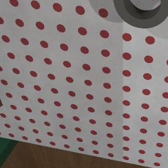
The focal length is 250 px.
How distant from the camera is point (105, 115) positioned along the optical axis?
0.346 meters

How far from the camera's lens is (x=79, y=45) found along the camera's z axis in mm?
283

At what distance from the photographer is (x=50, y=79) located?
0.336 metres

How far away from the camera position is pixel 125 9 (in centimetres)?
21.3

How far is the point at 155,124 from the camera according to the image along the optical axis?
0.324 meters

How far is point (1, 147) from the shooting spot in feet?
6.579
